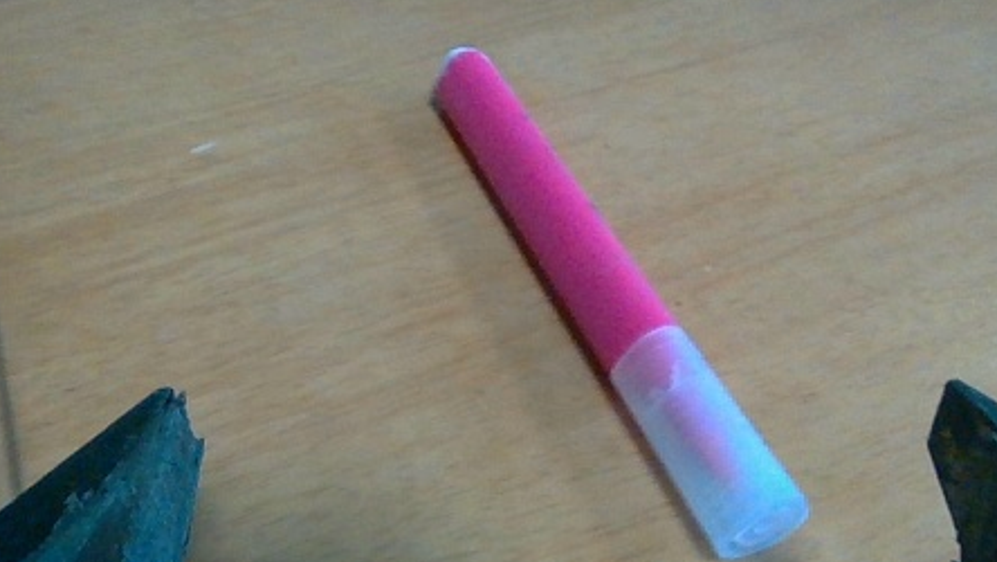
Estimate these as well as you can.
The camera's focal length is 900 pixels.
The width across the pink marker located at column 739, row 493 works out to 1.5 cm.
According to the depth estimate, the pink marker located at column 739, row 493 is 13.3 cm from the camera.
